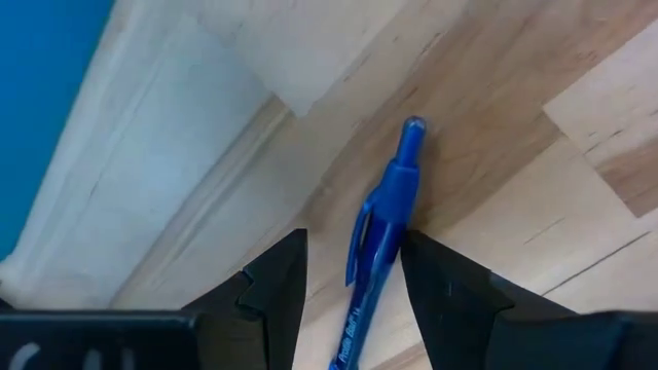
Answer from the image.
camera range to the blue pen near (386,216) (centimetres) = 10.0
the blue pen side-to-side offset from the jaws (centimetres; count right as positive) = 0.6
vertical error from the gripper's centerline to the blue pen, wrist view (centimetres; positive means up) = 1.3
